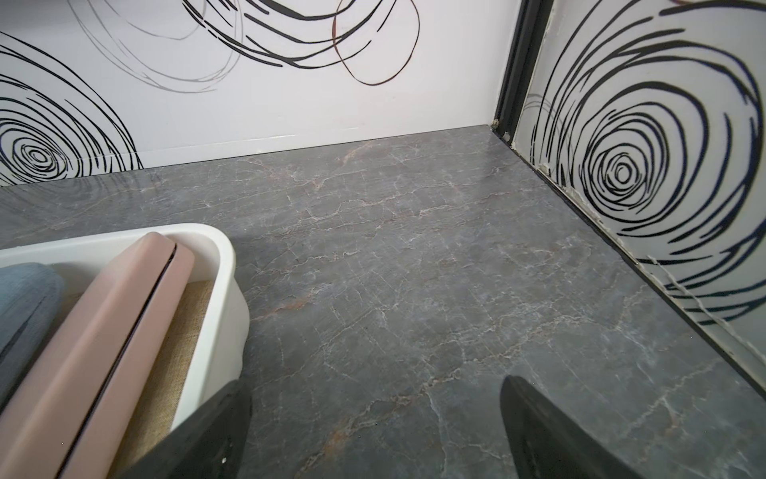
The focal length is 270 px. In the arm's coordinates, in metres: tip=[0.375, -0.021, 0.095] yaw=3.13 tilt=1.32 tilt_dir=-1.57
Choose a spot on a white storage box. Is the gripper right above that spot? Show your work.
White storage box: pixel (78, 256)
Going straight down, the gripper lands at: (387, 456)
Gap right in the picture: about -0.207 m
Gap up in the picture: about 0.092 m
Picture right, in the arm's axes = (cos(yaw), sin(yaw)) = (cos(3.13), sin(3.13)) = (-1.000, 0.012)
Picture up, in the arm's axes = (-sin(yaw), cos(yaw)) = (-0.012, -1.000)
Move = gap right * picture right + gap up * picture up = -0.207 * (-1.000, 0.012) + 0.092 * (-0.012, -1.000) = (0.206, -0.094) m
New position = tip + move = (0.375, -0.021) + (0.206, -0.094) = (0.581, -0.115) m
Distance to move = sqrt(0.206^2 + (-0.094)^2) = 0.226 m
Lined up (within 0.02 m)? 0.226 >= 0.02, so no
